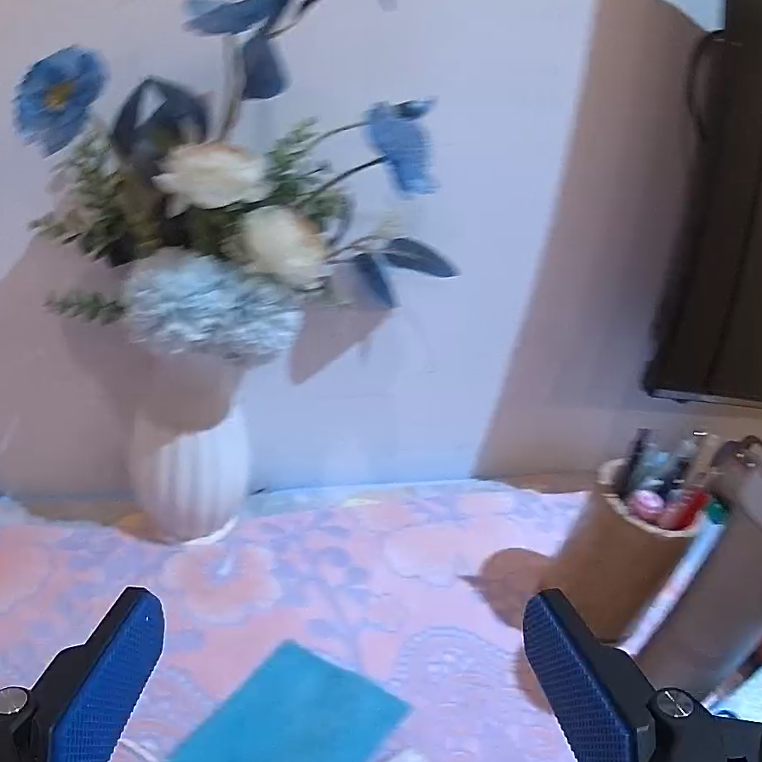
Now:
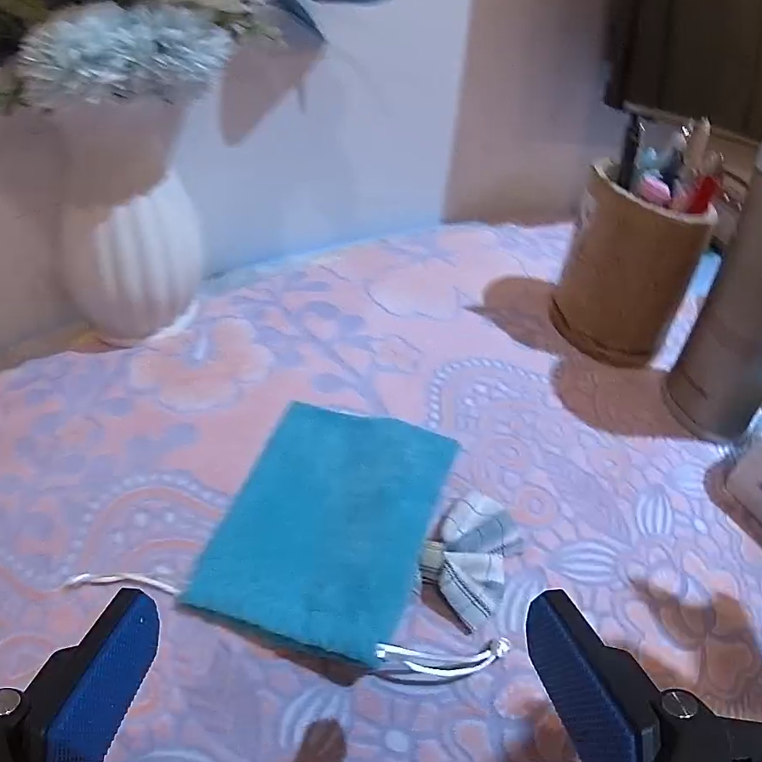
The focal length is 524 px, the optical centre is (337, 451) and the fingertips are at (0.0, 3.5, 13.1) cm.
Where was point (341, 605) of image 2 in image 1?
out of view
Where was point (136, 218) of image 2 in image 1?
[196, 446]
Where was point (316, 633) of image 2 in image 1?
out of view
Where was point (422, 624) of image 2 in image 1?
out of view
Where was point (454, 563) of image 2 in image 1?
out of view
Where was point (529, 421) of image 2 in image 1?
[481, 694]
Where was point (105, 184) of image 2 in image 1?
[176, 410]
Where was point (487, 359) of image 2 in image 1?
[463, 631]
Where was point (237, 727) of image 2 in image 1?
out of view
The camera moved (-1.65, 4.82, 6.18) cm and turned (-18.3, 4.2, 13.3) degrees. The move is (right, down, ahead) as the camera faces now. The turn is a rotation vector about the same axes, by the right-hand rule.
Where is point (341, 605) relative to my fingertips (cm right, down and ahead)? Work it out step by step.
Same point in image 1: out of view, so can't triangulate
Depth by eye ~ 19.5 cm
Right of the camera ~ 0.1 cm
Down from the camera ~ 5.9 cm
From the fingertips = (right, down, depth) - fingertips = (0.1, 5.9, 19.5) - (0.0, 3.5, 13.1) = (0.1, 2.4, 6.4) cm
Between the fingers? no
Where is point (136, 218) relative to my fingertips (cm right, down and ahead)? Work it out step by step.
Same point in image 1: (196, 446)
Lens distortion: too large to triangulate
Depth by eye ~ 25.8 cm
Right of the camera ~ -11.3 cm
Down from the camera ~ -13.1 cm
From the fingertips = (right, down, depth) - fingertips = (-11.3, -13.1, 25.8) - (0.0, 3.5, 13.1) = (-11.3, -16.6, 12.7) cm
Between the fingers? no
